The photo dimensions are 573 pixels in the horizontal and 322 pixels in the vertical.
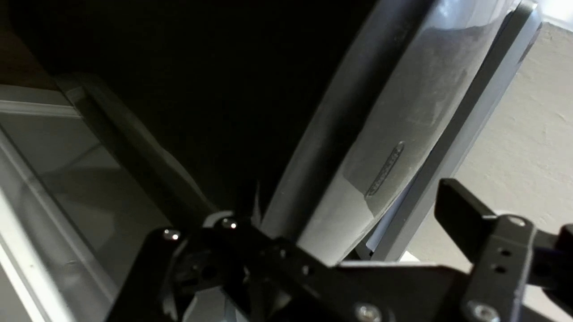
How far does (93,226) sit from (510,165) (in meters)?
0.71

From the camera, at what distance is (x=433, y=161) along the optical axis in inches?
17.50

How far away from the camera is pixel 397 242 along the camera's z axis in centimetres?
49.0

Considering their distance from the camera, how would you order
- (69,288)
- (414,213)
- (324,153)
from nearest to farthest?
1. (324,153)
2. (69,288)
3. (414,213)

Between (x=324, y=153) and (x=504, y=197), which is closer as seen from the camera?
(x=324, y=153)

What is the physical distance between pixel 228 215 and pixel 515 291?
0.285 feet

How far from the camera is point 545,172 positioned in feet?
2.03

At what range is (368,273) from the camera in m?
0.09

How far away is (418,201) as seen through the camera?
462mm

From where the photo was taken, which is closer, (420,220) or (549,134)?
(420,220)

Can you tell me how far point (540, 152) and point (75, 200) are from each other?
0.75 m

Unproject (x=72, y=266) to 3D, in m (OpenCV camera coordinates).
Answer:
(-0.182, 0.088, 0.277)

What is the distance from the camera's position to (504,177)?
651mm

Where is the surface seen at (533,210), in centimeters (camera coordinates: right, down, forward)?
(47.1, 9.3, 63.1)

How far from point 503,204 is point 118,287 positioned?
2.243 ft

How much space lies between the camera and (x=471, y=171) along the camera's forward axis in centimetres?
67.8

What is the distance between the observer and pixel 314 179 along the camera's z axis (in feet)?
0.51

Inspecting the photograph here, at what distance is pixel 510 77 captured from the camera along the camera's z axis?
0.47m

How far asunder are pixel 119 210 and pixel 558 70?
755 millimetres

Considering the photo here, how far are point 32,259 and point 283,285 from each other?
26.3 centimetres

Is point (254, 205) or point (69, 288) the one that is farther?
point (69, 288)

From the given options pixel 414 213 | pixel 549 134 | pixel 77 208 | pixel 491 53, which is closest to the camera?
pixel 77 208

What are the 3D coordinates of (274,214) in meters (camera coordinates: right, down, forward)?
(-0.007, 0.026, 0.164)
